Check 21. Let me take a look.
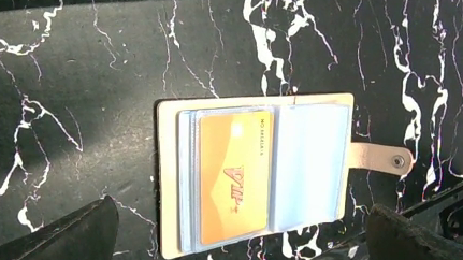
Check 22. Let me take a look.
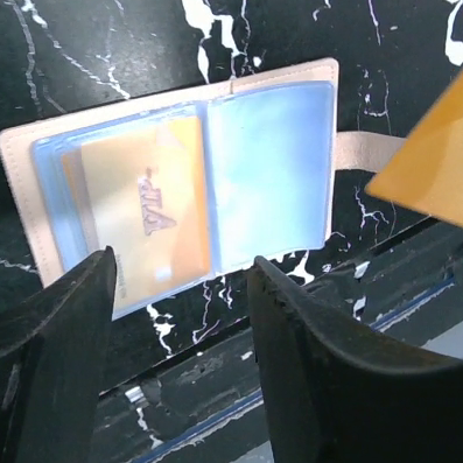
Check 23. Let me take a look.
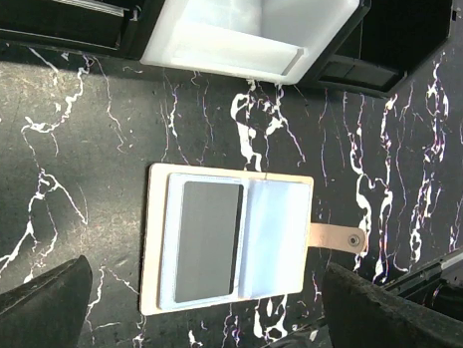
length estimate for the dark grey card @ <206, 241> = 8.5 cm.
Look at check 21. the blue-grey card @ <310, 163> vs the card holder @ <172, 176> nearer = The card holder.
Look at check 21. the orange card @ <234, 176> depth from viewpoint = 28.0 cm.
